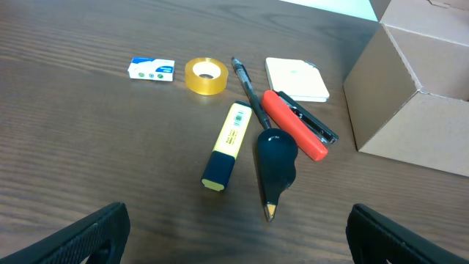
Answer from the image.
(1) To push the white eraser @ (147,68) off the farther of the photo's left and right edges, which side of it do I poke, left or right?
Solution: left
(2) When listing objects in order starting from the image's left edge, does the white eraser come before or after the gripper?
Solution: before
